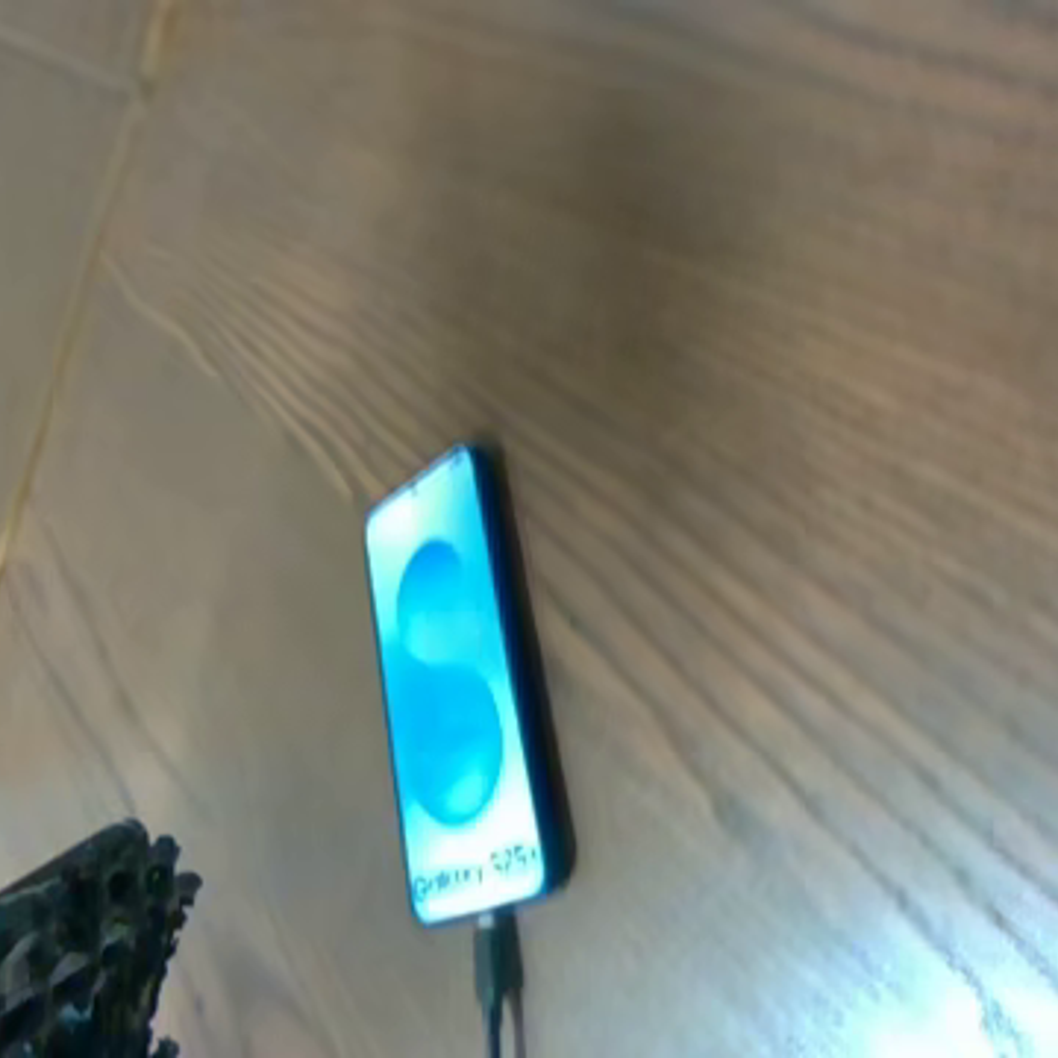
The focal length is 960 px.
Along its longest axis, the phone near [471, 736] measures 15.5 centimeters.
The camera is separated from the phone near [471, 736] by 31.8 centimeters.
